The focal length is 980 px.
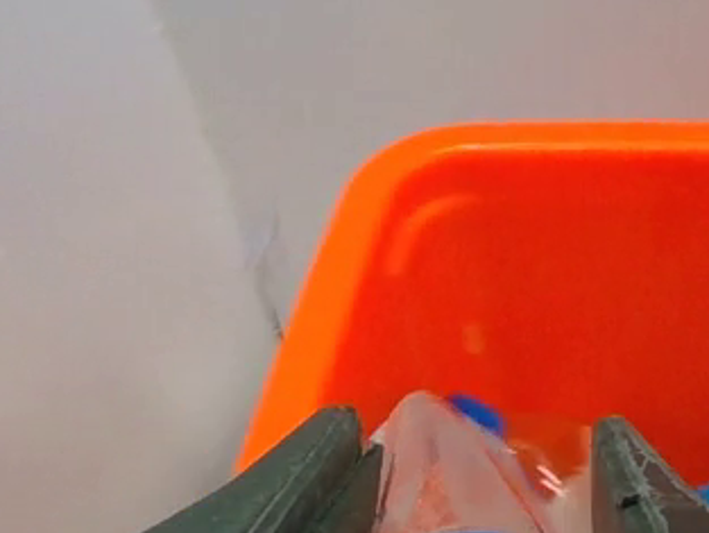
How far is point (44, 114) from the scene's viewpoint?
1.727 feet

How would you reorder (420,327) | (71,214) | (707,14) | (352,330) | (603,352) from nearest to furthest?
(352,330)
(420,327)
(603,352)
(707,14)
(71,214)

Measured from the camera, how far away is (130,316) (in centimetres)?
60.9

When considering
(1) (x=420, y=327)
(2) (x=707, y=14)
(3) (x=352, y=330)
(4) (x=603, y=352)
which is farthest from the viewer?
(2) (x=707, y=14)

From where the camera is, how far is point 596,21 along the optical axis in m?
0.50

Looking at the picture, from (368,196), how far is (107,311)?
0.27m

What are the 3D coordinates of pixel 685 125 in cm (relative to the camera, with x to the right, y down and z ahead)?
(12.5, -5.3, 35.7)

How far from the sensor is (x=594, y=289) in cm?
39.3

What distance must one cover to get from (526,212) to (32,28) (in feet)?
0.90

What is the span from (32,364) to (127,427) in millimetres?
97

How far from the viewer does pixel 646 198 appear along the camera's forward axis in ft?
1.18

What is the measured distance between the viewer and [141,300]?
2.024 feet

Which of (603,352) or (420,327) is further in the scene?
(603,352)

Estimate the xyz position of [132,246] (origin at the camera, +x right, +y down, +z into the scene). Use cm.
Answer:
(-12.7, -1.1, 60.5)

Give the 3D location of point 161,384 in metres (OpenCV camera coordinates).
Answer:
(-0.119, 0.076, 0.647)

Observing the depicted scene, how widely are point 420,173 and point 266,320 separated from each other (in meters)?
0.41

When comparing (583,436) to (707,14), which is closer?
(583,436)

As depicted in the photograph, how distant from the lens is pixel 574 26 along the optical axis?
50.4 centimetres

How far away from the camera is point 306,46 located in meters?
0.58

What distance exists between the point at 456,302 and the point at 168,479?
33.5 cm

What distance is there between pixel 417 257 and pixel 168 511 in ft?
1.21

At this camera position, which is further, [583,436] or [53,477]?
[53,477]

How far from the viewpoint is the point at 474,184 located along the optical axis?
1.236 ft
